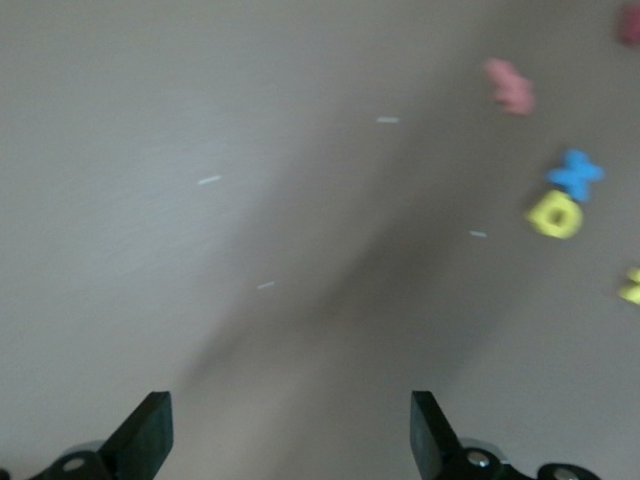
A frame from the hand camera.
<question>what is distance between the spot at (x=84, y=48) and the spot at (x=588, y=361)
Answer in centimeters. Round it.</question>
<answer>Roughly 36 cm</answer>
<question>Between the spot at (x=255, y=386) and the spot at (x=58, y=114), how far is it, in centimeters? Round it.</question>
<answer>Roughly 19 cm</answer>
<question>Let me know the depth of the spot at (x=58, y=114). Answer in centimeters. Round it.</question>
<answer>Roughly 22 cm</answer>
